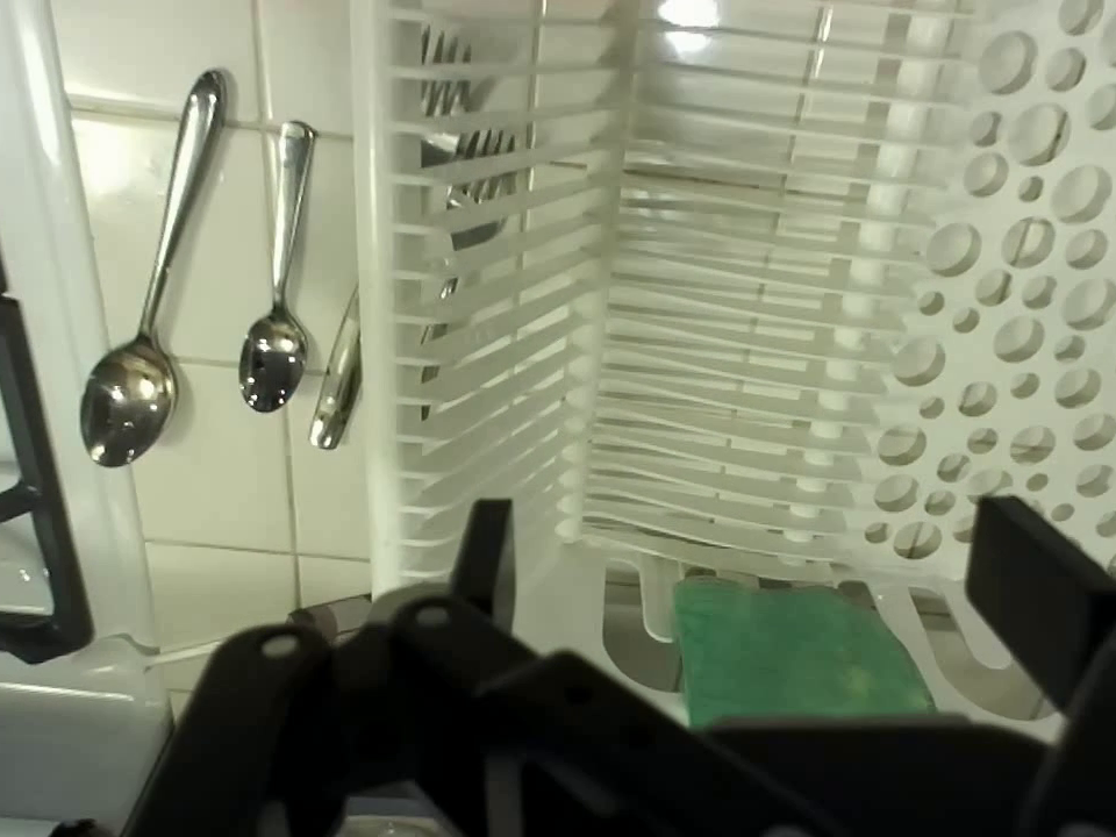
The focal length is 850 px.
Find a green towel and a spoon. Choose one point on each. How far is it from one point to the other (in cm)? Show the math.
Green towel: pixel (792, 652), depth: about 37.7 cm
Spoon: pixel (274, 350), depth: about 39.0 cm
Gap across the image: about 26.9 cm
Depth gap = 39.0 - 37.7 = 1.3 cm
Total distance = sqrt(gap across the image^2 + depth gap^2) = sqrt(26.9^2 + 1.3^2) = 26.9 cm
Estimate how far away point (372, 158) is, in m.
0.25
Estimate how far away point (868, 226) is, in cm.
37.2
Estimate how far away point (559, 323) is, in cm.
38.4
